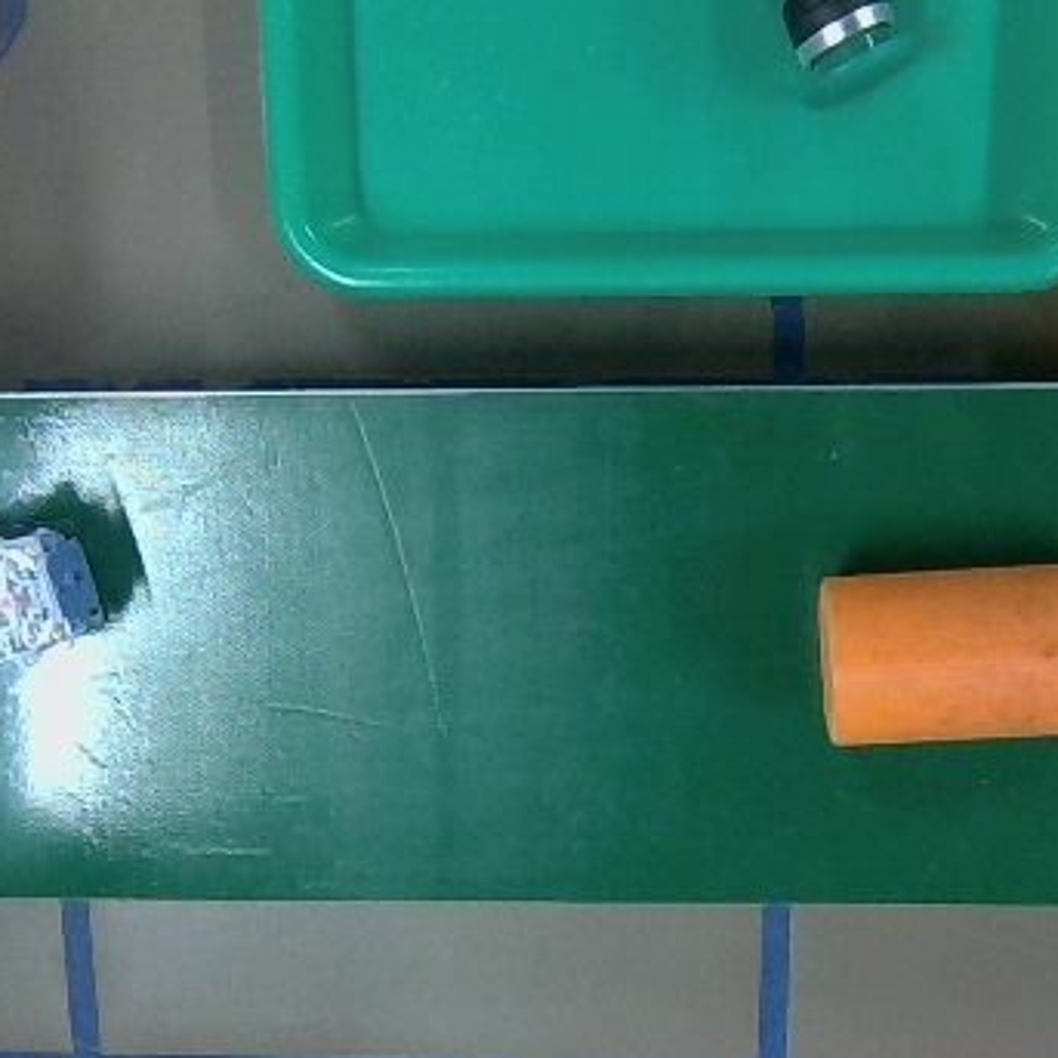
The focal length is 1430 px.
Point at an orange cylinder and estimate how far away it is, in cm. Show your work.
Position in the image: (991, 652)
Opposite edges: (981, 568), (990, 735)
Size in the image = sqrt((990 - 981)^2 + (735 - 568)^2) = 167 px
Real size ≈ 4.5 cm
Distance from the camera = focal length * real size / size in the image = 1430 * 4.5 / 167 = 38.5 cm
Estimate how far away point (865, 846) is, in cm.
41.9
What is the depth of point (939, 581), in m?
0.387
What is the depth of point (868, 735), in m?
0.387
